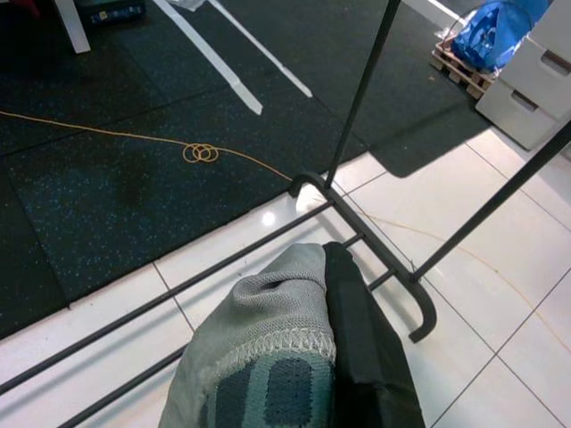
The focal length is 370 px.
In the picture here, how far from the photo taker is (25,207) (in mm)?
809

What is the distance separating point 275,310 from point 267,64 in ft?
4.230

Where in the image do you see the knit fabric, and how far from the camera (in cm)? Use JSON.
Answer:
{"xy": [268, 349], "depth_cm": 7.8}

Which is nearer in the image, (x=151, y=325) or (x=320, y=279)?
(x=320, y=279)

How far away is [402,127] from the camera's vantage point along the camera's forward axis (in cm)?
122.4

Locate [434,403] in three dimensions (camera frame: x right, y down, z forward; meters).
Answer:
(0.302, 0.409, 0.758)

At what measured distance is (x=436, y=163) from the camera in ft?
3.827

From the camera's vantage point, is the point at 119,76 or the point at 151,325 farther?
the point at 119,76

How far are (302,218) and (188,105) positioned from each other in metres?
0.531

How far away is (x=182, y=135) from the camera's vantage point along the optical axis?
100.9 centimetres

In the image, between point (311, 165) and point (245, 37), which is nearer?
point (311, 165)

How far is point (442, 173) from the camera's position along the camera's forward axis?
1.150 metres

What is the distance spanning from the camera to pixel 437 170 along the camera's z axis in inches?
45.23

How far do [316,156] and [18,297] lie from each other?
30.96 inches

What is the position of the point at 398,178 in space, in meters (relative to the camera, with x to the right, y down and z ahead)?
(0.325, -0.099, 1.095)

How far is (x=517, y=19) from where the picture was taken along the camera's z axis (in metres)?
1.344

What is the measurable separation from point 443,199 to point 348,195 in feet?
1.005

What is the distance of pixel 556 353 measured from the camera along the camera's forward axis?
2.884 ft
